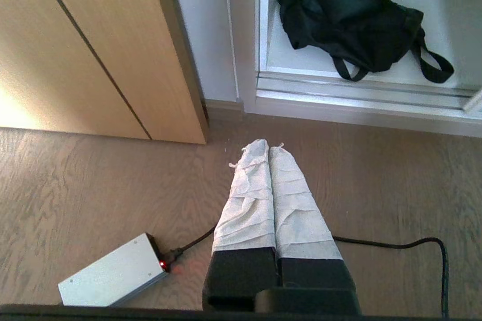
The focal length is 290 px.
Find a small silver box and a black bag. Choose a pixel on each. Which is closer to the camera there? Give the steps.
Small silver box: pixel (127, 270), depth ~ 63.5 cm
Black bag: pixel (365, 30), depth ~ 76.5 cm
Compare the depths: 63.5 < 76.5
Answer: small silver box
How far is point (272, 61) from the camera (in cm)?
83.6
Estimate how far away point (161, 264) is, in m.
0.643
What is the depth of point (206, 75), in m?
0.710
